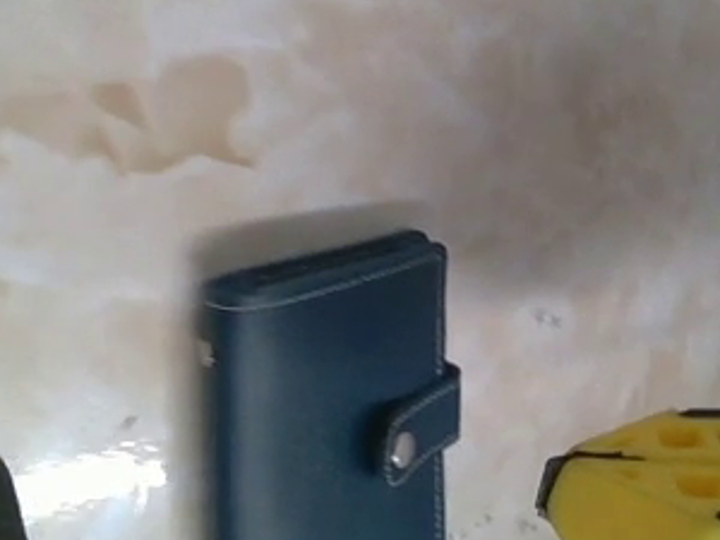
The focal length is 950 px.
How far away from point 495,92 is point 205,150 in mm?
102

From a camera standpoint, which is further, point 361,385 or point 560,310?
point 560,310

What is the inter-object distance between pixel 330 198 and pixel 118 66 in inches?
2.75

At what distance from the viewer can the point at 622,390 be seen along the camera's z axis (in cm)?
36.8

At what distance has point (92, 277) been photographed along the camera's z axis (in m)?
0.21

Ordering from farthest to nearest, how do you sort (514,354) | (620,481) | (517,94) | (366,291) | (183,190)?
(514,354)
(517,94)
(366,291)
(183,190)
(620,481)

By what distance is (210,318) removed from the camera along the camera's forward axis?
221 millimetres

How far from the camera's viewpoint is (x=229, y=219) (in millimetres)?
229

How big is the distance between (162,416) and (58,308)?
0.132 feet

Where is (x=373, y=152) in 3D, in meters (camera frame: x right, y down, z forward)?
(0.004, -0.032, 0.254)

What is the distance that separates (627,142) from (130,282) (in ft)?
0.64

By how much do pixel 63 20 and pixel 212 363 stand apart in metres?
0.09

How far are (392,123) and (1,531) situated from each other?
180 mm

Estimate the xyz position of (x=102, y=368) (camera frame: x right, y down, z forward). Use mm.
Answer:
(-58, 22, 216)

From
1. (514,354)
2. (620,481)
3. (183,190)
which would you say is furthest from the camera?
(514,354)

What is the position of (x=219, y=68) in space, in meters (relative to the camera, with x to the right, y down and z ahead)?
(-0.033, -0.047, 0.217)

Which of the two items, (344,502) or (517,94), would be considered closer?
(344,502)

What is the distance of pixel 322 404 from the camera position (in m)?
0.24

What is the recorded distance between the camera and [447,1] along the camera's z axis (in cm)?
26.0

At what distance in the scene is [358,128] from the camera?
24.9 centimetres

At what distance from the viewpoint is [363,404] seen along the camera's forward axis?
0.825ft

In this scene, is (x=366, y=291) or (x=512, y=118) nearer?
(x=366, y=291)

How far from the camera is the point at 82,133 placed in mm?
199
